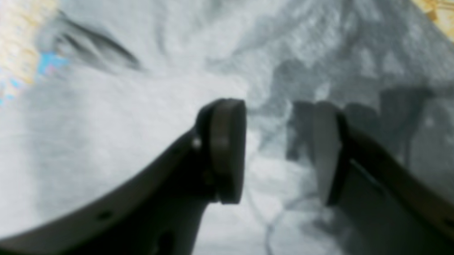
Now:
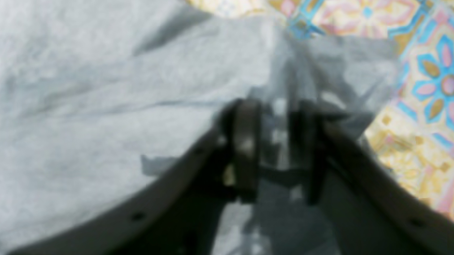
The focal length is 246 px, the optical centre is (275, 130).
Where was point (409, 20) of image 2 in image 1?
out of view
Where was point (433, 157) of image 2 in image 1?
out of view
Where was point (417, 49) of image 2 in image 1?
out of view
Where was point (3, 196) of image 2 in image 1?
out of view
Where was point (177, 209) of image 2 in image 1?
on the gripper
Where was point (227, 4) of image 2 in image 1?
hidden
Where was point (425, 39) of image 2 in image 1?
out of view
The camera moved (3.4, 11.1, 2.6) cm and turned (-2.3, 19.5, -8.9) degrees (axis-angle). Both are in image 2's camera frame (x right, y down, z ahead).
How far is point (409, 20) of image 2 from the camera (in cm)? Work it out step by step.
In image 1: out of view, so can't triangulate
Estimated depth ≈ 19.3 cm
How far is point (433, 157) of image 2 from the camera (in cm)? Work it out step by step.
In image 1: out of view, so can't triangulate
Estimated depth ≈ 20.3 cm
